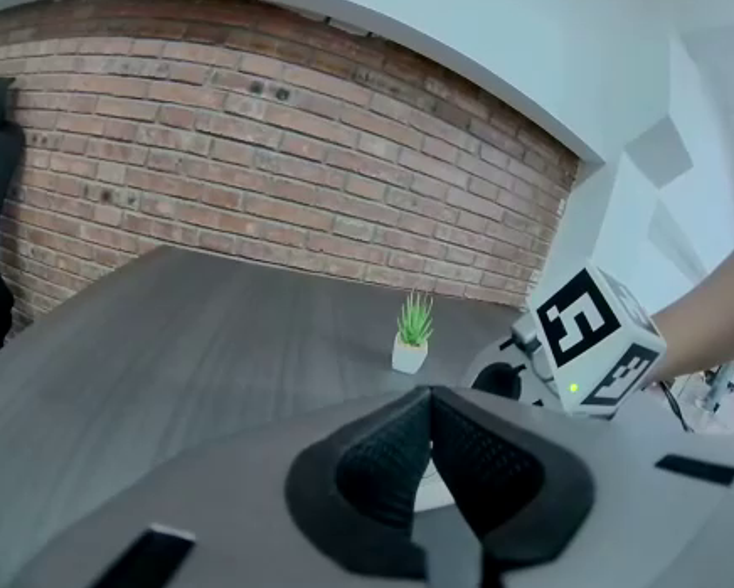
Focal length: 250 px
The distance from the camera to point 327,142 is 60.6 cm.
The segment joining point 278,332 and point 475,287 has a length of 68.4 cm.
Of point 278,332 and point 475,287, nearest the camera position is point 278,332.
